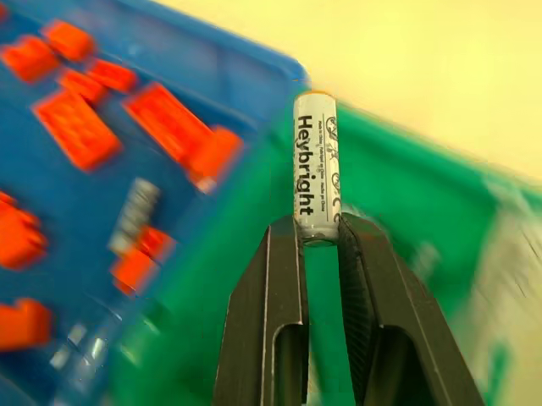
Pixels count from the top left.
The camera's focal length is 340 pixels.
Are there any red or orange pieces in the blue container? Yes, there are several.
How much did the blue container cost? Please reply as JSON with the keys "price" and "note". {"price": null, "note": "The photo can't show what the blue container cost."}
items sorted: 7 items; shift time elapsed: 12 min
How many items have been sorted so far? So far, 7 items have been sorted.
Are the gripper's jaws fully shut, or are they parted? The jaws are slightly parted, with a small gap between their tips.
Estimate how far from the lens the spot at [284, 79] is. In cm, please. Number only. 20.8
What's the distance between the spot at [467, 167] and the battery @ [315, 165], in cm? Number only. 7.8
